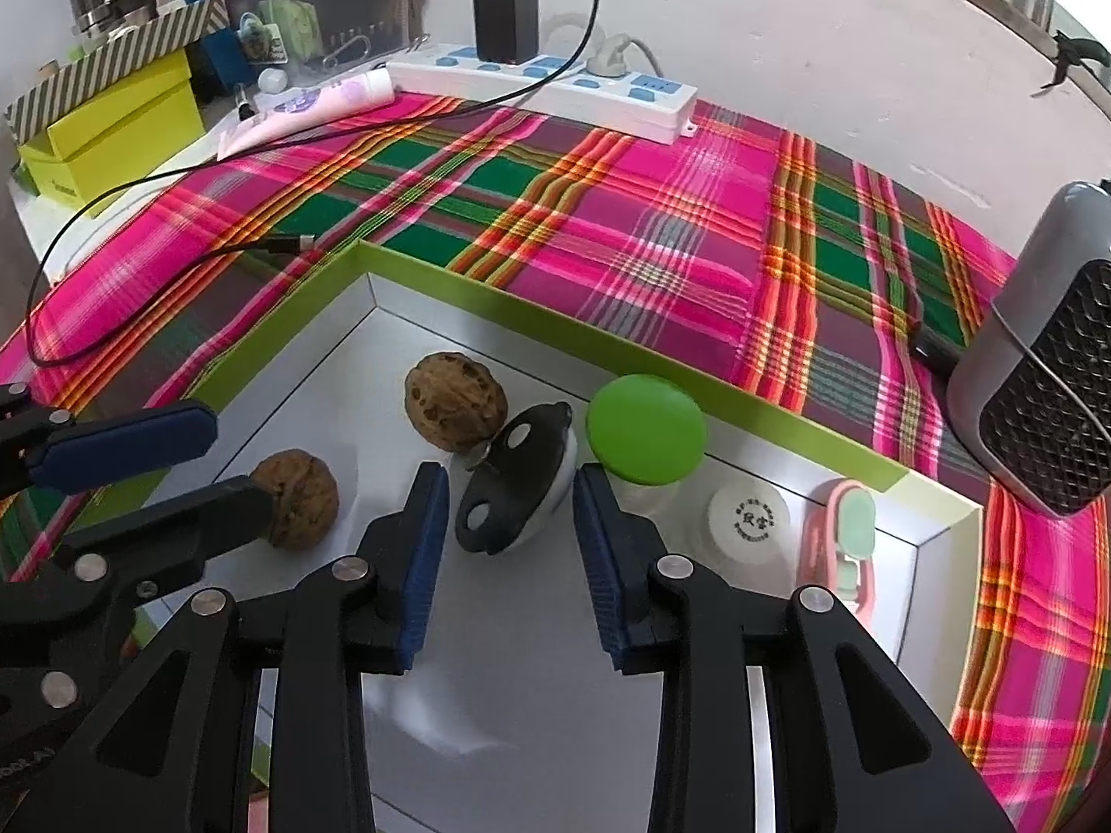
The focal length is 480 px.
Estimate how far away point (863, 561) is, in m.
0.098
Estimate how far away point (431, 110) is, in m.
0.330
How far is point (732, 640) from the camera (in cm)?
5.8
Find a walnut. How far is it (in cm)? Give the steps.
Location: (455, 401)
Edges: (416, 429), (489, 373)
Size in the image = sqrt((489 - 416)**2 + (429 - 373)**2) = 92 px
True size ~ 2.7 cm
Depth = focal length * true size / size in the image = 480 * 2.7 / 92 = 14.1 cm
